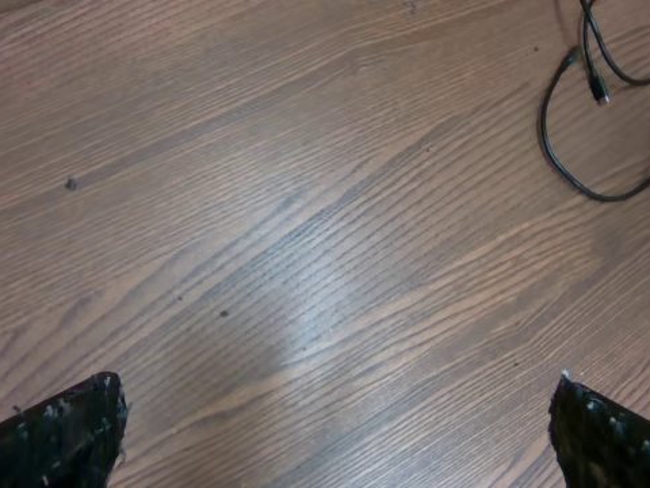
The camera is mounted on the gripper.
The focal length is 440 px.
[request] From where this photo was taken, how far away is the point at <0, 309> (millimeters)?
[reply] Its depth is about 340mm.
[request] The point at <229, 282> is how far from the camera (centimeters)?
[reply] That's 36.2cm.
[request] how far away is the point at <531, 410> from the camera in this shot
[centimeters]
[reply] 36.8cm, roughly.
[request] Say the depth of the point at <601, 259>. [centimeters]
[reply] It's about 40.4cm away.
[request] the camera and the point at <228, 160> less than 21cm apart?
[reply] No
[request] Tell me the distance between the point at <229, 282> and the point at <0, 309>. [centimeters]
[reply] About 16.9cm, straight-line.
